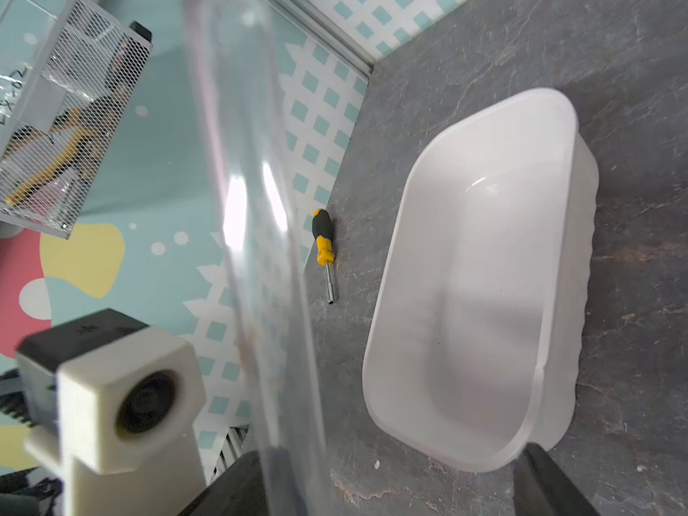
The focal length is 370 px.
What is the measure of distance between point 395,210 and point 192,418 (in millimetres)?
385

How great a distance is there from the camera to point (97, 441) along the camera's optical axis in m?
0.11

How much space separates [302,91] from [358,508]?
0.67m

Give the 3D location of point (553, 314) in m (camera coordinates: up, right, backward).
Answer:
(-0.029, 0.116, -0.188)

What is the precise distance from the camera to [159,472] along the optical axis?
14.2cm

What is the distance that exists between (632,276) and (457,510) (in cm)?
20.2

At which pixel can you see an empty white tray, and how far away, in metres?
[559, 236], 0.198 metres

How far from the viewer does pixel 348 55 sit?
76.1 centimetres

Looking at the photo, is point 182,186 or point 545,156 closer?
point 545,156

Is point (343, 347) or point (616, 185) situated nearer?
point (616, 185)

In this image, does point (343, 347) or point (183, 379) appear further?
point (343, 347)

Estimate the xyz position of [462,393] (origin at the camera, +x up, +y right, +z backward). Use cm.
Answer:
(-10.5, 9.9, -29.2)

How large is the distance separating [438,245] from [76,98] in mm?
449

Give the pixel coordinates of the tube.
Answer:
(257,236)

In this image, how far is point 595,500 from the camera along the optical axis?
192 millimetres

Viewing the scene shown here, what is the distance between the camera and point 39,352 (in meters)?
0.12

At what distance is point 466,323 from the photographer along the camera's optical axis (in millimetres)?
315

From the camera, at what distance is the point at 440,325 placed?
0.34 meters

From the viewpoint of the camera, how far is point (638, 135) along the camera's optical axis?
0.788ft
